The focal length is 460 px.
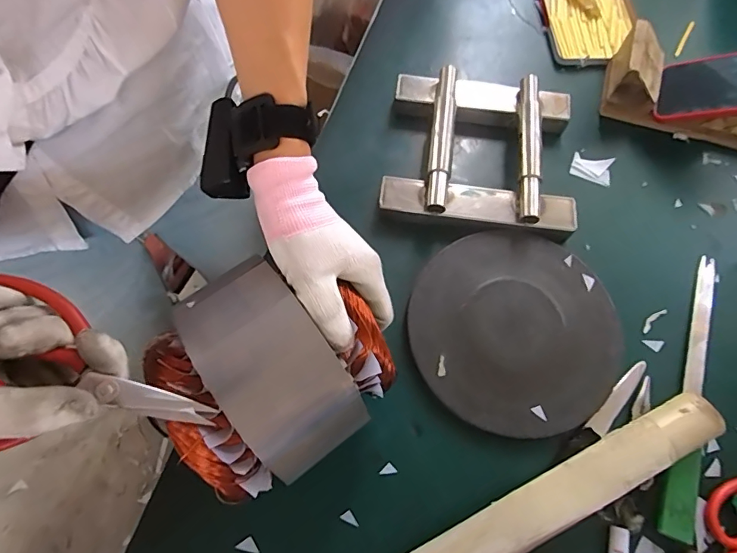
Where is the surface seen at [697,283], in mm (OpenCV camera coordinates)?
(333, 7, 464)

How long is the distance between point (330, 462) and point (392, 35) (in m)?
0.504

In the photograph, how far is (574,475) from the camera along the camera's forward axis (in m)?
0.359

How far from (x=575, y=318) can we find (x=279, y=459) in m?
0.303

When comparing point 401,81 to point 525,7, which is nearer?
point 401,81

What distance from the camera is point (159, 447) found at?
104.6 cm

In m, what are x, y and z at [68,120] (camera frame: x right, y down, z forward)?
(-0.183, -0.095, 0.279)

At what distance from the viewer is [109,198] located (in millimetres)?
345

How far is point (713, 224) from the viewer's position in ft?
1.616

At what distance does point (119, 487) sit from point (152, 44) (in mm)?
1028

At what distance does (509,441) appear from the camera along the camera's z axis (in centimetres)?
39.0

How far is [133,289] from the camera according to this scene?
0.497m

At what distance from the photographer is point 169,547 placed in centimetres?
37.4

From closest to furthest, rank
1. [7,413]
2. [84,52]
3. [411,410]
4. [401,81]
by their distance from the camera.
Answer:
[7,413] → [84,52] → [411,410] → [401,81]

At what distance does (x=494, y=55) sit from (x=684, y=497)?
50.8cm

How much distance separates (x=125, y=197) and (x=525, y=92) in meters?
0.411

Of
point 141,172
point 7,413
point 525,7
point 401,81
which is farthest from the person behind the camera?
point 525,7

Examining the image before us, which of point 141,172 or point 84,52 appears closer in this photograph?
point 84,52

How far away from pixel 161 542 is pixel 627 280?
1.601ft

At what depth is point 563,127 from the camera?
0.520m

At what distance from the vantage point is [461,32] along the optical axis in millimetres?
582

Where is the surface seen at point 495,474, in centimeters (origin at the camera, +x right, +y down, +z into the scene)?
(10.4, 16.2, 37.6)

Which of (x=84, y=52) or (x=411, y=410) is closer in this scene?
(x=84, y=52)
